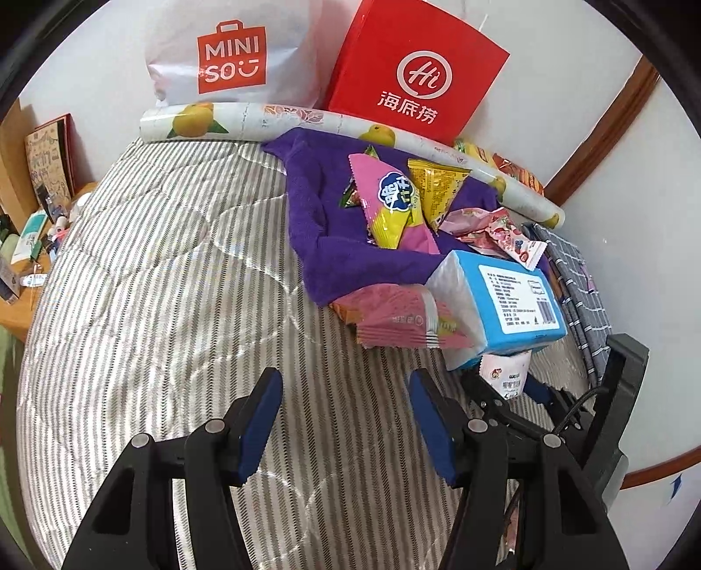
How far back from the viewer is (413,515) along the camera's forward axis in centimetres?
14.5

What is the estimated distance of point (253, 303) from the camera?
0.193 metres

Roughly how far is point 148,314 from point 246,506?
0.147m

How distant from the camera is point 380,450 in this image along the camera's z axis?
0.541ft

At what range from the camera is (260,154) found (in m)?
0.292

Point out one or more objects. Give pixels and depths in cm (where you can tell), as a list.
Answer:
- pink-and-yellow snack [390,202]: 22.0 cm
- wooden desk [26,272]
- red paper bag [416,70]
- grey checked cloth [583,290]
- yellow packet [438,189]: 26.0 cm
- purple towel [316,219]: 20.4 cm

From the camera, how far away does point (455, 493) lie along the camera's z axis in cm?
16.1

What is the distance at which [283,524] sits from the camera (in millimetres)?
122

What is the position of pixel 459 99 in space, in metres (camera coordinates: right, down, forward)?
(0.179, -0.320, 0.302)

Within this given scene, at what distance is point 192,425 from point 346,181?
291mm

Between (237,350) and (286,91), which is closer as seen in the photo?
(237,350)

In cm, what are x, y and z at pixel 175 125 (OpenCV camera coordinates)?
(-21.3, -22.3, 23.0)

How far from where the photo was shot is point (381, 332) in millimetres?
147

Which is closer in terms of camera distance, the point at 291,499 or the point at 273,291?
the point at 291,499

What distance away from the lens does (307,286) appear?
198 mm

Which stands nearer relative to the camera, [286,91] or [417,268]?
[417,268]

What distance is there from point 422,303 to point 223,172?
25.6 centimetres

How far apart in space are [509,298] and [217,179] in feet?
1.024
